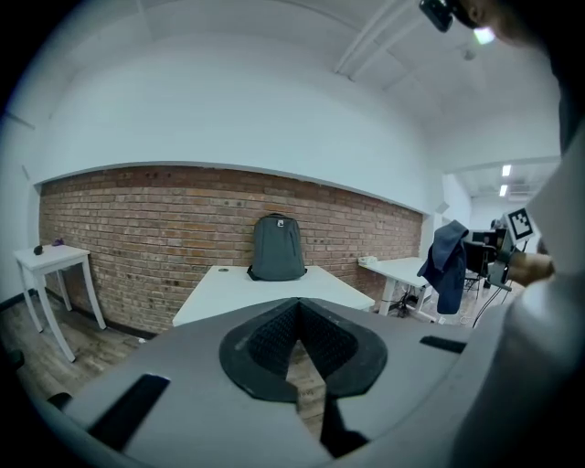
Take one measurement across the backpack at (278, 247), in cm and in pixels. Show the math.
Real size: about 28.2 cm
Edge pixels: (252, 247), (301, 247)
Apparent size = 301 - 252 = 49 px
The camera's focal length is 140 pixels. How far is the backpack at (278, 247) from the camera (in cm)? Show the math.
Depth = focal length * real size / apparent size = 140 * 28.2 / 49 = 80.6 cm
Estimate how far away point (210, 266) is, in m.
0.862
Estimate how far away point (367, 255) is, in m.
1.295
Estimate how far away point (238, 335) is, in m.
0.056
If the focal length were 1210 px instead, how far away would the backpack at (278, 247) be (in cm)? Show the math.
Depth = focal length * real size / apparent size = 1210 * 28.2 / 49 = 696.4 cm
